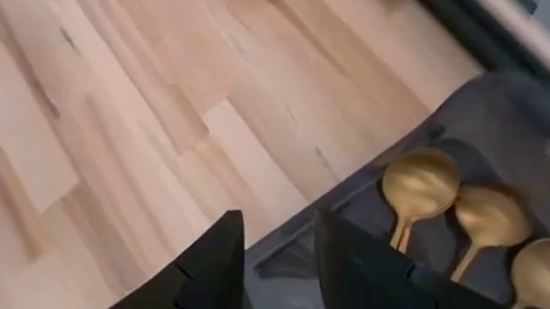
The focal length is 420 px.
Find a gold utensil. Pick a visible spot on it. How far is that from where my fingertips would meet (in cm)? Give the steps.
Where the fingertips would meet: pixel (287, 224), depth ≈ 10.9 cm
Gold utensil: pixel (420, 182), depth ≈ 22.1 cm
Ahead = object depth - fingertip depth = 22.1 - 10.9 = 11.2 cm
Right of the fingertips ≈ 8.1 cm
Down from the fingertips ≈ -0.3 cm
Total distance = √(ahead² + right² + down²) = √(11.2² + 8.1² + (-0.3)²) = 13.8 cm
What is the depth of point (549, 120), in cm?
22.5
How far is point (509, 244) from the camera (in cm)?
21.5
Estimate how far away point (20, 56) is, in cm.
32.7
